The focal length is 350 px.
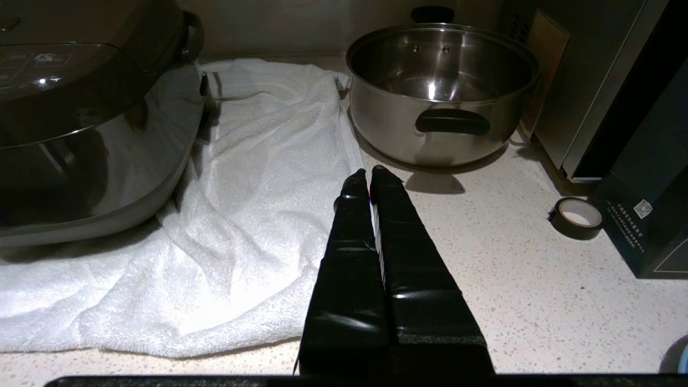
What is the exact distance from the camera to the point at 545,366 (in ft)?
0.965

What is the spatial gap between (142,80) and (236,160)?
17.7cm

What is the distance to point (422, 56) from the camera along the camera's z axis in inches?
22.21

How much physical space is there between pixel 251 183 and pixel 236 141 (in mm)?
98

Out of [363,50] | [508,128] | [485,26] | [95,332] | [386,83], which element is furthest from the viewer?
[485,26]

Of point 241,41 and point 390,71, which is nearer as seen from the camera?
point 390,71

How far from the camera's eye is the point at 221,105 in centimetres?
57.9

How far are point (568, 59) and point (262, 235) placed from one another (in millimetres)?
420

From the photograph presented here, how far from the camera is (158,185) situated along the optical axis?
13.98 inches

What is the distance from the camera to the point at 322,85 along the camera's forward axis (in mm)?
601

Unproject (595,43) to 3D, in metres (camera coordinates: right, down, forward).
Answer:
(0.269, -0.166, 0.364)

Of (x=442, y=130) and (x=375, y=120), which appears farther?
(x=375, y=120)

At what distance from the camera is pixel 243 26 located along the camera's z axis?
2.116 feet

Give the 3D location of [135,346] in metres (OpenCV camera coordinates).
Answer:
(-0.184, 0.131, 0.301)

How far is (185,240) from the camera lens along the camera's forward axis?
37.9 centimetres

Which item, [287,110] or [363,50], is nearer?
[363,50]

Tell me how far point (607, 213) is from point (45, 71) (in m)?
0.565

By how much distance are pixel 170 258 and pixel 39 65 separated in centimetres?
20.1

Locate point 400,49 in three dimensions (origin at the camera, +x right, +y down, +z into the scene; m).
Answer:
(0.091, -0.243, 0.559)

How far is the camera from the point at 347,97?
58.8 cm

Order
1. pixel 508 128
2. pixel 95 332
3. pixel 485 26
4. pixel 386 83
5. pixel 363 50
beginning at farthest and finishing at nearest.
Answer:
1. pixel 485 26
2. pixel 386 83
3. pixel 363 50
4. pixel 508 128
5. pixel 95 332

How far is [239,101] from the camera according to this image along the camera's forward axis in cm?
58.7

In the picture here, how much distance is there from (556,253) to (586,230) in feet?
0.143
